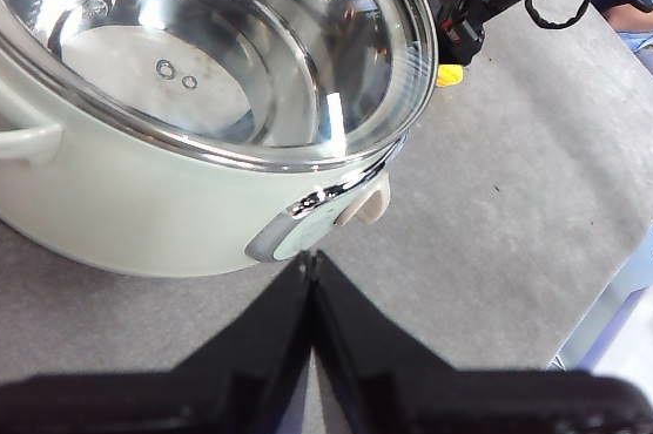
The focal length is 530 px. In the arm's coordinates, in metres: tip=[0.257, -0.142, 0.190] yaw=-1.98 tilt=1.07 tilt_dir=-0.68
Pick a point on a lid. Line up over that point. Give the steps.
Lid: at (222, 52)
Going straight down, the gripper lands at: (146, 420)
Error right in the image ~ 0.000 m
Error up in the image ~ 0.223 m
Image right, in the arm's axes = (cos(yaw), sin(yaw)) = (cos(-1.98), sin(-1.98)) = (-0.398, -0.917)
Image up, in the arm's axes = (-sin(yaw), cos(yaw)) = (0.917, -0.398)
Move = error right * image right + error up * image up = 0.000 * (-0.398, -0.917) + 0.223 * (0.917, -0.398) = (0.204, -0.089) m
New position = tip + move = (0.257, -0.142) + (0.204, -0.089) = (0.461, -0.231) m
Length of the move = sqrt(0.204**2 + (-0.089)**2) = 0.223 m
Already lined up (within 0.02 m)? 0.223 >= 0.02, so no
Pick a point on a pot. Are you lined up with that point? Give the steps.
Pot: at (175, 93)
Going straight down, the gripper lands at: (146, 420)
Error right in the image ~ -0.024 m (measured in the arm's xy plane; from this camera angle, the point appears right of the landing spot)
Error up in the image ~ 0.185 m
Image right, in the arm's axes = (cos(yaw), sin(yaw)) = (cos(-1.98), sin(-1.98)) = (-0.398, -0.917)
Image up, in the arm's axes = (-sin(yaw), cos(yaw)) = (0.917, -0.398)
Move = error right * image right + error up * image up = -0.024 * (-0.398, -0.917) + 0.185 * (0.917, -0.398) = (0.179, -0.052) m
New position = tip + move = (0.257, -0.142) + (0.179, -0.052) = (0.436, -0.194) m
Length of the move = sqrt(0.179**2 + (-0.052)**2) = 0.186 m
Lined up (within 0.02 m)? 0.186 >= 0.02, so no
